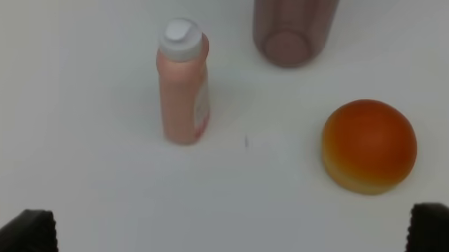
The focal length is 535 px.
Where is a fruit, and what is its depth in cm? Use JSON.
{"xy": [369, 146], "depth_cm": 36.6}
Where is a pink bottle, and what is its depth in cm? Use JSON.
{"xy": [184, 85], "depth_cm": 34.9}
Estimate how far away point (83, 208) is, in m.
0.385
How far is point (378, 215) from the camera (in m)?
0.386
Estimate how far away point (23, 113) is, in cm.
42.8
